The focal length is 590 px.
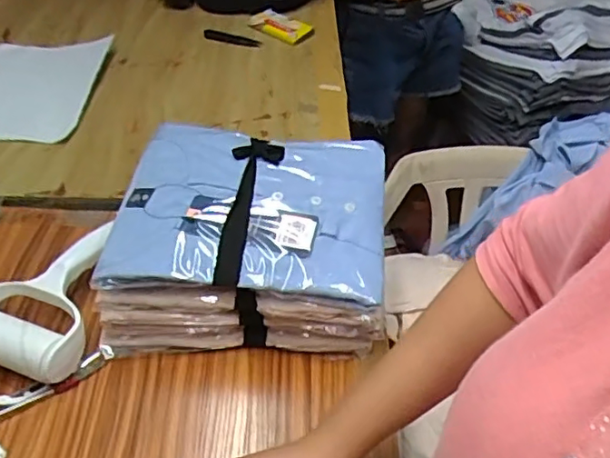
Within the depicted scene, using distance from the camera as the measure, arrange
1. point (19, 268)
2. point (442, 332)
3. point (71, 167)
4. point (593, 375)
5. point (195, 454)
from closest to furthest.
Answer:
point (593, 375) < point (442, 332) < point (195, 454) < point (19, 268) < point (71, 167)

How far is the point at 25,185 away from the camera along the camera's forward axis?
736 mm

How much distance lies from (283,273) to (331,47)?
620 mm

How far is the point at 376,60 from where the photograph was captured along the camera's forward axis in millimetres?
1316

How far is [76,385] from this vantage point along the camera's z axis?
0.538 meters

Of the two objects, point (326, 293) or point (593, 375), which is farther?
point (326, 293)

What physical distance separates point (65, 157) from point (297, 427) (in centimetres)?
44.6

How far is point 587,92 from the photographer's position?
159.2 cm

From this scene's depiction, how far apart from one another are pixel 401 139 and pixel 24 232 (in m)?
1.098

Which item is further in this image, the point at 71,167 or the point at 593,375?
the point at 71,167

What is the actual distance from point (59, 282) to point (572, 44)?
56.80 inches

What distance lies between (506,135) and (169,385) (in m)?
1.281

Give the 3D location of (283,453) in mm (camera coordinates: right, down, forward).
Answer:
(-15, 162, 428)

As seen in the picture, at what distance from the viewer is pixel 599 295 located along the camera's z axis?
0.700 ft

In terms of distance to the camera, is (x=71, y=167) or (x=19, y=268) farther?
(x=71, y=167)

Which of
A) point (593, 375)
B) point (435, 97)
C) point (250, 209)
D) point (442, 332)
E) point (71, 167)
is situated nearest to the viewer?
point (593, 375)

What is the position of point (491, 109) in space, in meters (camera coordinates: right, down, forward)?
(0.493, -0.315, 1.535)

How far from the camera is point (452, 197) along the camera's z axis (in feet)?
3.359

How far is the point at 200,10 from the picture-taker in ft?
3.579

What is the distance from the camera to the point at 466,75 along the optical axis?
153.5 centimetres

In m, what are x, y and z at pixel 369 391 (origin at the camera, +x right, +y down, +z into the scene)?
(0.047, 0.118, 0.427)

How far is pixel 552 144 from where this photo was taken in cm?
98.2

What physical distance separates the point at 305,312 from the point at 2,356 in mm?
265
